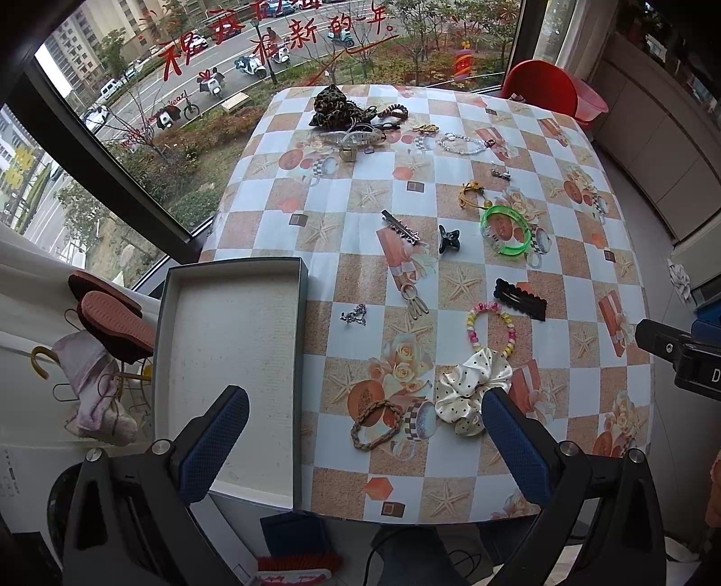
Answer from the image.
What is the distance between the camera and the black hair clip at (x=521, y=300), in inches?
About 12.5 inches.

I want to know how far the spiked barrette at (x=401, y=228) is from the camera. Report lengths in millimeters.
Around 354 millimeters.

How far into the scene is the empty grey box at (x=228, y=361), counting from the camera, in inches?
It's roughly 12.6 inches from the lens.

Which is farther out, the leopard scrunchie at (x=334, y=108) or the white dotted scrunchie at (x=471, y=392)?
That's the leopard scrunchie.

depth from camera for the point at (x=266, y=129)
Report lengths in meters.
It's roughly 0.449 meters from the lens.

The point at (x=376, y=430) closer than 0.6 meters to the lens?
Yes

